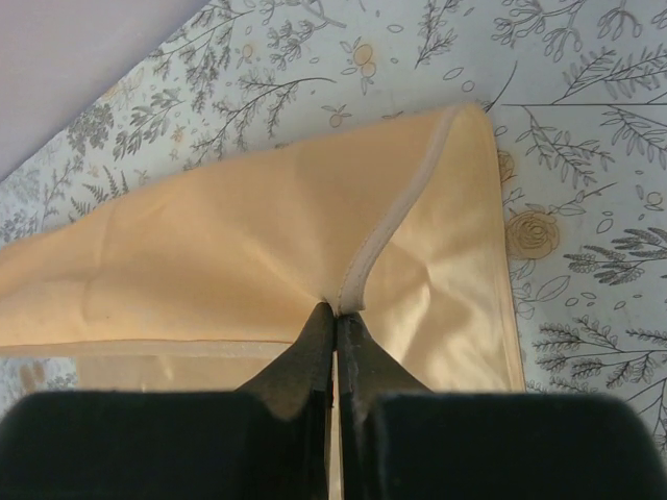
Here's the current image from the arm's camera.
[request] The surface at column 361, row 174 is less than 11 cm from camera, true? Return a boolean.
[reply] False
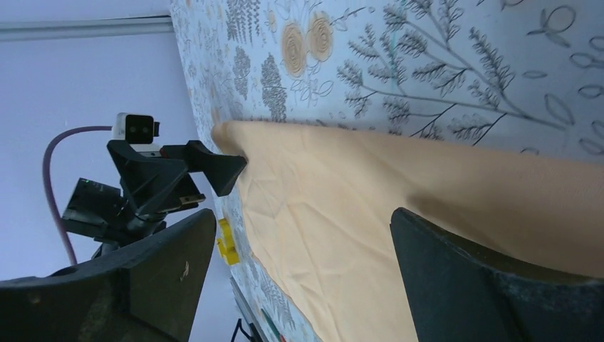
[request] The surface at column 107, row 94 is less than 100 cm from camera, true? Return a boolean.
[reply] True
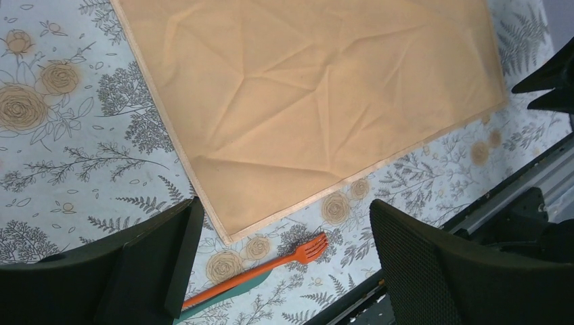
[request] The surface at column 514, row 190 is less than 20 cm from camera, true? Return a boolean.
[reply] False
